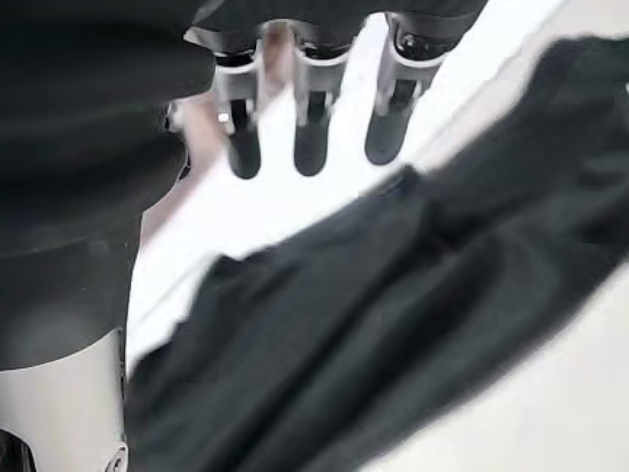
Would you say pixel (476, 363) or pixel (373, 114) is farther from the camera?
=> pixel (476, 363)
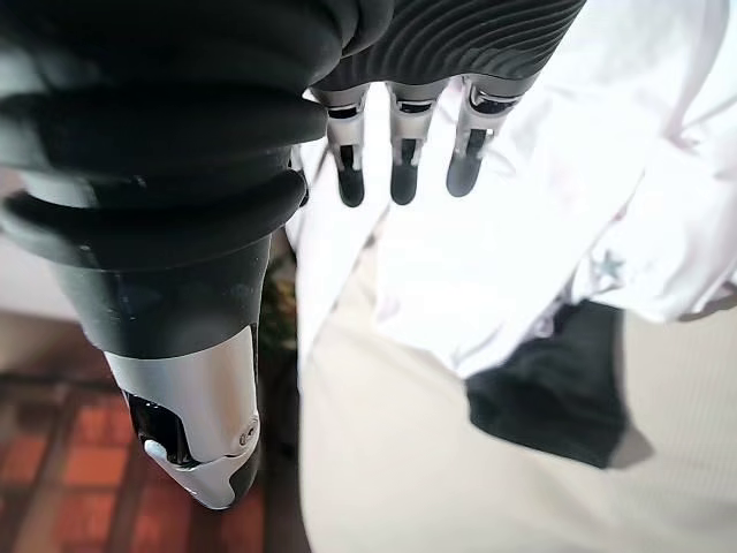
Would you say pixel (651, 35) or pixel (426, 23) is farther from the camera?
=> pixel (651, 35)
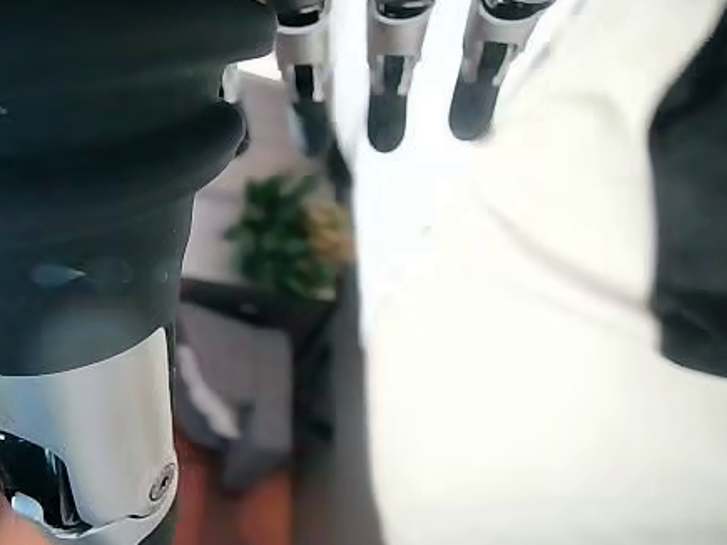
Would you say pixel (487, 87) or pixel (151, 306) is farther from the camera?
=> pixel (487, 87)
